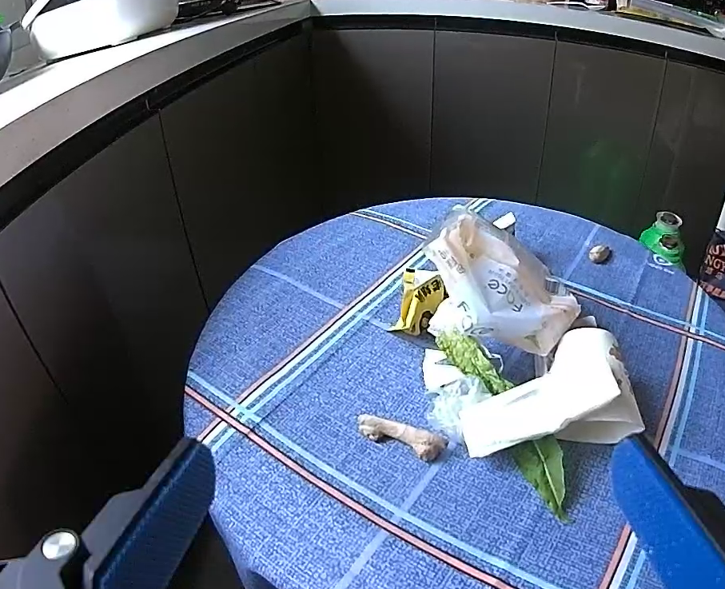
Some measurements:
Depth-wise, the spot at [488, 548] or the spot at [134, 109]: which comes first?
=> The spot at [488, 548]
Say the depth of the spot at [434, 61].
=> 113.7cm
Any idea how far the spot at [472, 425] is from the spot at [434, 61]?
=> 105.3cm
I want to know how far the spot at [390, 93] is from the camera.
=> 120.6cm
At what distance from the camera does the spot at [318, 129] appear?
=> 130.5cm
